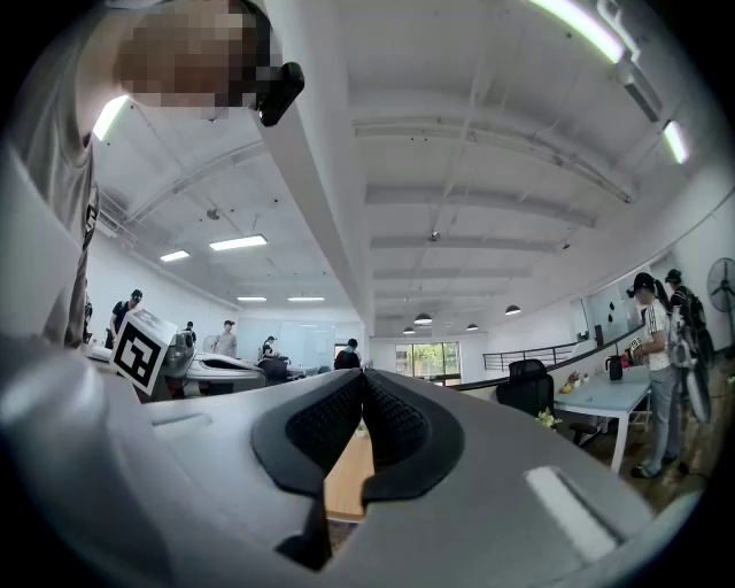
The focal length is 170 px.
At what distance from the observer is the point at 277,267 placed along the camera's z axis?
5013 mm

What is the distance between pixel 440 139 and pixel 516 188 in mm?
1929

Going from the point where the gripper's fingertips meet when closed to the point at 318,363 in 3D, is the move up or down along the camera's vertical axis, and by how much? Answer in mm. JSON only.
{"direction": "down", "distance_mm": 2535}

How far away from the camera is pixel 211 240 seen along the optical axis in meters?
3.586

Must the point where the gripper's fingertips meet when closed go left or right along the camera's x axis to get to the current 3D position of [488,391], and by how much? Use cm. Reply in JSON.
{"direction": "right", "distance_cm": 95.2}

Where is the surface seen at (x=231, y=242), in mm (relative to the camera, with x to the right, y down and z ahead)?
(-2247, -745, 2435)

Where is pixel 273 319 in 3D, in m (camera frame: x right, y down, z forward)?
(-3.427, 1.217, 5.987)

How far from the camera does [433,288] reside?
6161 mm

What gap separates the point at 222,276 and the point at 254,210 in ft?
12.901

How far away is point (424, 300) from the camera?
694.4 centimetres

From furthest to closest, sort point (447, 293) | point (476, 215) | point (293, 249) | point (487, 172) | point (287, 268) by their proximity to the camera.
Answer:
point (447, 293), point (287, 268), point (293, 249), point (476, 215), point (487, 172)

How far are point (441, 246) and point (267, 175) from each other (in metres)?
3.866

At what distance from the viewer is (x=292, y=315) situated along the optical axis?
612.4 cm

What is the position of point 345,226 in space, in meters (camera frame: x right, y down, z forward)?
(-0.192, -0.567, 1.565)

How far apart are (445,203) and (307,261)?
3.747 meters

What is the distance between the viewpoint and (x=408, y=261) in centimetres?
480.6

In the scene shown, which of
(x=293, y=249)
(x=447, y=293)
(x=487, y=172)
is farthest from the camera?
(x=447, y=293)

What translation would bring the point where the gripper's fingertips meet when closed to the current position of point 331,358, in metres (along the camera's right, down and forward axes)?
(-1.162, 2.391, 5.500)

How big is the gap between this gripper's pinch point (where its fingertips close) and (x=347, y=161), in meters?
1.838

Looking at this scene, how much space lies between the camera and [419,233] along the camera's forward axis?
3.764m

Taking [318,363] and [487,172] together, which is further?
[318,363]

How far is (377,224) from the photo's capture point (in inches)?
138.71

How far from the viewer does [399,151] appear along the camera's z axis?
1.985 meters

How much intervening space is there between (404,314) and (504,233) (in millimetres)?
4681

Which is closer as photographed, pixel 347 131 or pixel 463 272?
pixel 347 131

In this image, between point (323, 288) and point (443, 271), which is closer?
point (443, 271)

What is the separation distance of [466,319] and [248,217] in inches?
331.49
